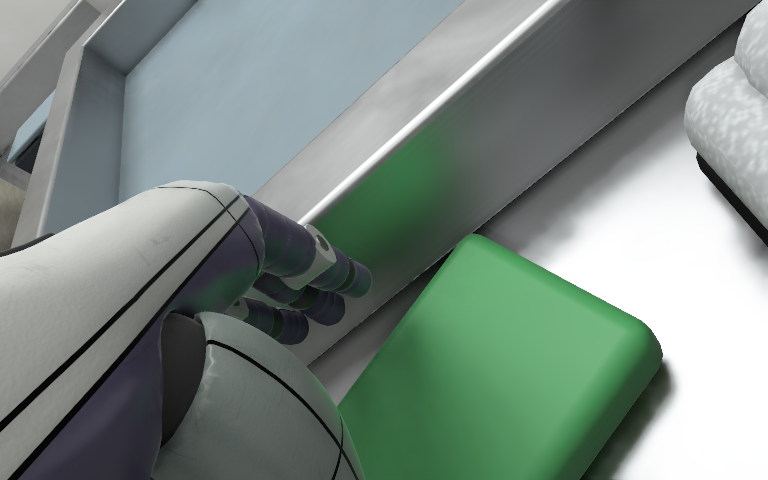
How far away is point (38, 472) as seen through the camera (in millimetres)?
52

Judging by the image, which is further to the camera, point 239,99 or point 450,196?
point 239,99

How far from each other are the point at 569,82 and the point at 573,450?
14.5 centimetres

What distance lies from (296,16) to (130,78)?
389 millimetres

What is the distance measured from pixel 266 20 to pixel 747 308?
0.526 m

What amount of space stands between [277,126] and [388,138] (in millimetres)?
238

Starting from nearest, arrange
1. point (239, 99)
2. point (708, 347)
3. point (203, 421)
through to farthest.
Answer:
point (203, 421), point (708, 347), point (239, 99)

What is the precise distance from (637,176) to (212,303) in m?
0.194

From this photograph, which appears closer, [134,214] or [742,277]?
[134,214]

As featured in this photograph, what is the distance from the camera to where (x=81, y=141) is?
580 mm

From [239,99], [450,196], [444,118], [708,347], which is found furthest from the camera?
[239,99]

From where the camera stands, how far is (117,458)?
0.061 metres

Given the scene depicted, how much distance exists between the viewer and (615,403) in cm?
16.8

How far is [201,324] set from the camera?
0.090 metres

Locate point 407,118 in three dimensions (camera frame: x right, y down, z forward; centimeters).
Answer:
(1.0, -5.0, 21.3)

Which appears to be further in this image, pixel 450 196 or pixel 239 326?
pixel 450 196

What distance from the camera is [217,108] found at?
523 millimetres

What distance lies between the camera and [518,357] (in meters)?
0.185

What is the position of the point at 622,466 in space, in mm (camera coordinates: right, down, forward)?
(81, 77, 177)

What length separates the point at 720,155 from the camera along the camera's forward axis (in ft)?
0.501

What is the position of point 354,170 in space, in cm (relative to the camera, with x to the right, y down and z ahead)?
(-1.2, -2.9, 21.8)

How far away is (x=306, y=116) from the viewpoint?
0.408 meters

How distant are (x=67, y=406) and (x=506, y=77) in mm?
191
